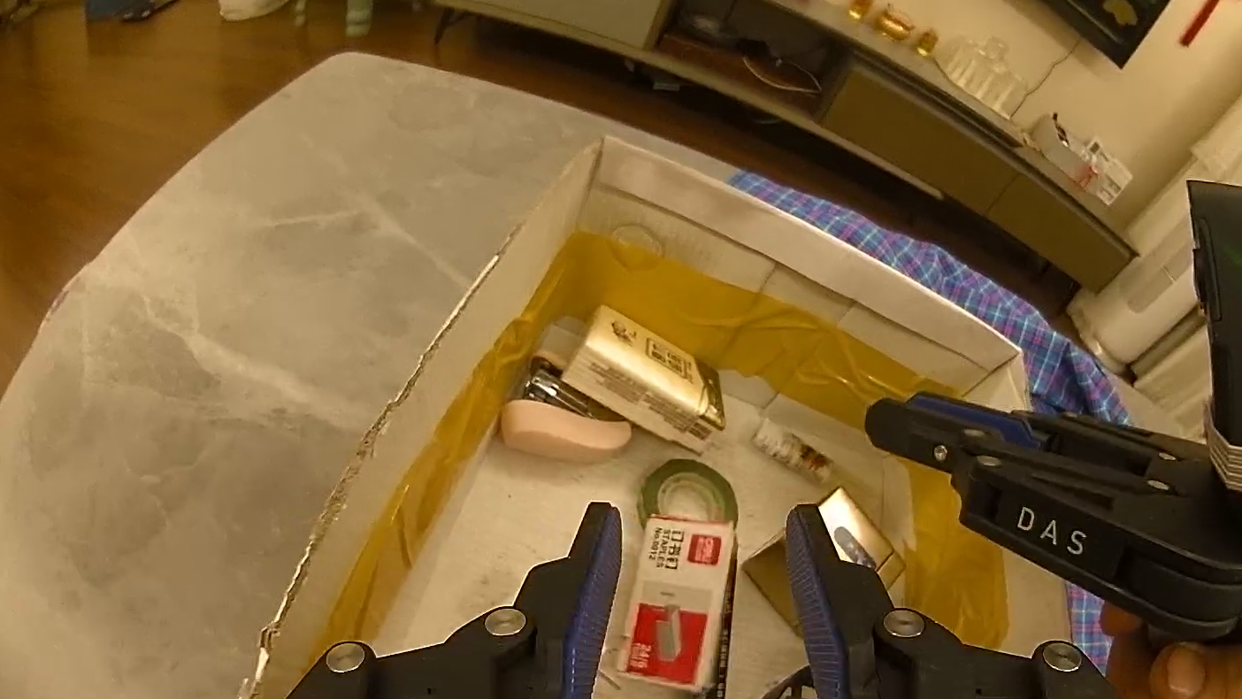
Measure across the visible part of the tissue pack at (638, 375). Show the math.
Actual size ≈ 7.4 cm
Edge pixels: (579, 341), (724, 425)
Size in pixels = √((724 − 579)² + (425 − 341)²) = 168 px
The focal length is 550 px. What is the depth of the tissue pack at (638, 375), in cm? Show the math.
Depth = focal length × actual size ÷ size in pixels = 550 × 7.4 ÷ 168 = 24.2 cm
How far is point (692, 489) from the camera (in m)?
0.259
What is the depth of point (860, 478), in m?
0.310
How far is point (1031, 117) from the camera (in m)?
1.435
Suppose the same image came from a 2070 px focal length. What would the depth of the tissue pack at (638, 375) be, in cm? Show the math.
Depth = focal length × actual size ÷ size in pixels = 2070 × 7.4 ÷ 168 = 91.2 cm
